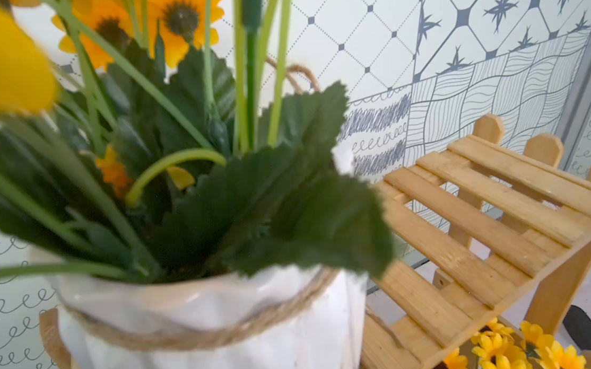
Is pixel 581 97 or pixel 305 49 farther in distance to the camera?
pixel 581 97

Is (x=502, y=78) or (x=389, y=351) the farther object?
(x=502, y=78)

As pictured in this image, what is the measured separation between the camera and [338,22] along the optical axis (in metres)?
0.347

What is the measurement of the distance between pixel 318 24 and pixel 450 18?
181 millimetres

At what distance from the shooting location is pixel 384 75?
40.5 cm

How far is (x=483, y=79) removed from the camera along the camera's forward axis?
19.65 inches

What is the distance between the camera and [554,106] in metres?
0.630

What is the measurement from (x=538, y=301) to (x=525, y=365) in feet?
0.263

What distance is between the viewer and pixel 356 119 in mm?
411

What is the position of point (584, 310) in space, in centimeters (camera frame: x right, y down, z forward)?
(37.7, 15.5, 47.4)

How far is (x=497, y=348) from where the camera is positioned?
0.241 meters

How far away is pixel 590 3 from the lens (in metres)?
0.551

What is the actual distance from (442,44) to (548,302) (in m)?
0.289

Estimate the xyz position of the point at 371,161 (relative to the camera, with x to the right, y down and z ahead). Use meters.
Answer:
(0.093, -0.026, 0.451)

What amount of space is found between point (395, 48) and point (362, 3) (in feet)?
0.218

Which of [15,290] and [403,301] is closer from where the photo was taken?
[403,301]

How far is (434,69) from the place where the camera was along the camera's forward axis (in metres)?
0.441

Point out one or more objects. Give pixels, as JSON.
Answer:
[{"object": "pot", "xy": [211, 344]}, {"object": "top shelf", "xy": [498, 212]}]
